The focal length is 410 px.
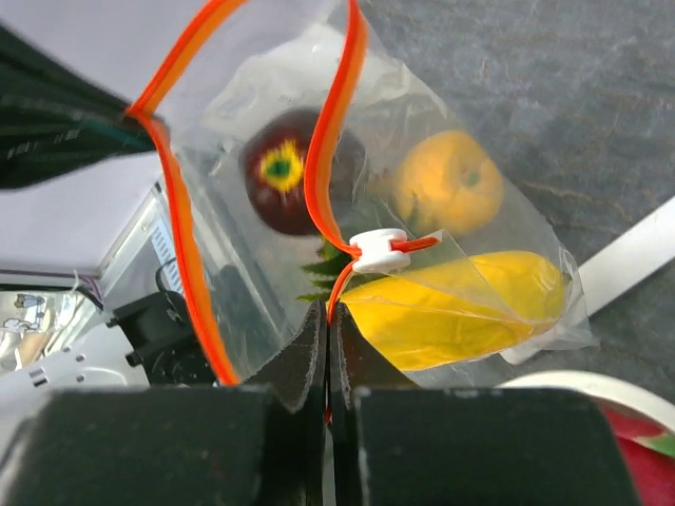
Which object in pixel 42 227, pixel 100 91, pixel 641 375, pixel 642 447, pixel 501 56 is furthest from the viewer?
pixel 42 227

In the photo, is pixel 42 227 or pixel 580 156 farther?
pixel 42 227

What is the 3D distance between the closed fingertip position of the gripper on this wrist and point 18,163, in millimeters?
161

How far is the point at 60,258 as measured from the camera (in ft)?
2.130

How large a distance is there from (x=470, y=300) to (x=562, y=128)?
21.3 centimetres

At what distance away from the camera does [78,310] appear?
2.372ft

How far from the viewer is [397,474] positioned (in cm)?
3.0

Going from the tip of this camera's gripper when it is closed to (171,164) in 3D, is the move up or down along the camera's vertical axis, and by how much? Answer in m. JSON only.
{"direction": "up", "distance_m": 0.061}

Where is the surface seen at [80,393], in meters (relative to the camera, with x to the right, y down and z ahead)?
(-0.021, 0.012, 0.034)

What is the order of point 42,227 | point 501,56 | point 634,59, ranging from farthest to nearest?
point 42,227, point 501,56, point 634,59

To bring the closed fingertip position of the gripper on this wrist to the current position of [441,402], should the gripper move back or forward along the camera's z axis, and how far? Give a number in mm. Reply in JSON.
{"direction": "back", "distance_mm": 116}

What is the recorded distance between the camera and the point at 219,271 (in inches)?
19.65

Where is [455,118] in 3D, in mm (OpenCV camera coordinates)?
(107, -121, 366)

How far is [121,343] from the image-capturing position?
34.2cm

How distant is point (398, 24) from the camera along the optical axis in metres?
0.417

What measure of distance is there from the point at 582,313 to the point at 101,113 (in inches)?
12.27

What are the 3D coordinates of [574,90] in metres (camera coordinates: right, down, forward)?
(0.186, -0.128, 0.318)

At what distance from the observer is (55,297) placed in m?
0.704

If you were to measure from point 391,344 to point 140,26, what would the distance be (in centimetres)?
47.2

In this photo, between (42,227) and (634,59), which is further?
(42,227)

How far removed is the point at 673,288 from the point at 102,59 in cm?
58.0

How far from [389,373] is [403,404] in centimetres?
5.3

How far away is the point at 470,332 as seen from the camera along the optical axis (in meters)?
0.188

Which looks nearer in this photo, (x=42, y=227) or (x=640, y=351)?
(x=640, y=351)

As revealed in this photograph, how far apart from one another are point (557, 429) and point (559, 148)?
34.2cm

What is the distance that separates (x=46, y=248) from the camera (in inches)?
24.46

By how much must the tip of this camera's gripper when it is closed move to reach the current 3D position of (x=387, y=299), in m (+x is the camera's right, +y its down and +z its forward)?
(0.025, 0.000, 0.033)
